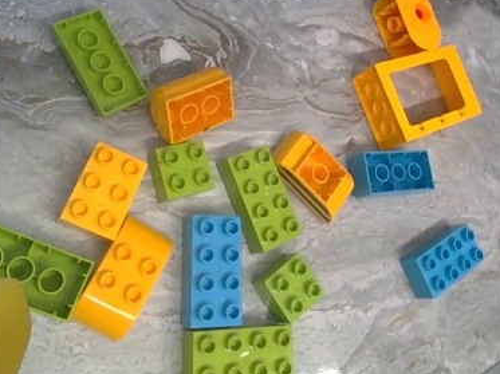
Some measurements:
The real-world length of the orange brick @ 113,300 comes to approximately 2.3 inches.
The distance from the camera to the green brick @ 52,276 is 10.6 inches.
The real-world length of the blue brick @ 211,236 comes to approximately 2.5 inches.
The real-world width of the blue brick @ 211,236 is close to 1.4 inches.
